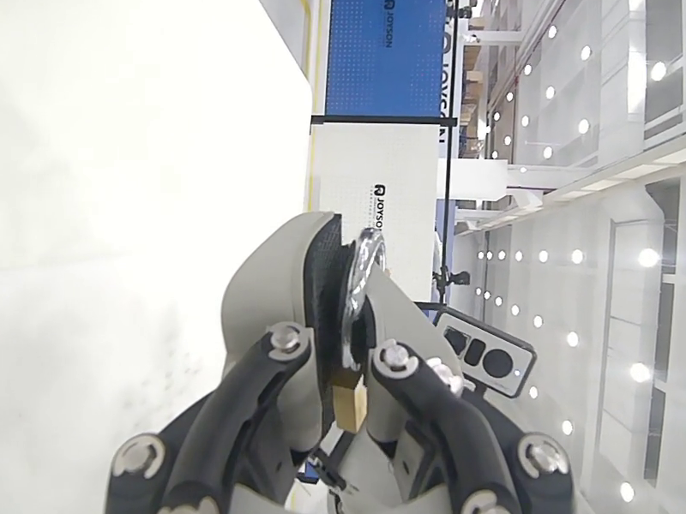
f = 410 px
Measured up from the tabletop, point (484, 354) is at 0.234 m.
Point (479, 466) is 0.193 m above the tabletop.
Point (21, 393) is 0.000 m above the tabletop.
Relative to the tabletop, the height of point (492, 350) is 0.239 m.
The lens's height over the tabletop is 0.177 m.
